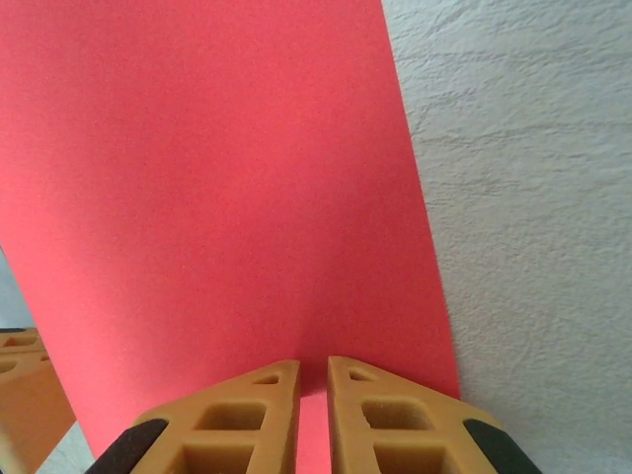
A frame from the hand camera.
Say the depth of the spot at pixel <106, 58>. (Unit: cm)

8.7

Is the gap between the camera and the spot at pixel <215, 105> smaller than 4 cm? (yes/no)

No

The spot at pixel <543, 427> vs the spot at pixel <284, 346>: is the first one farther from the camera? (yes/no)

No

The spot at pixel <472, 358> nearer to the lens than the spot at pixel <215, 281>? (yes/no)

Yes

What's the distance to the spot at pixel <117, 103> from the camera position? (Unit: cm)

9.0

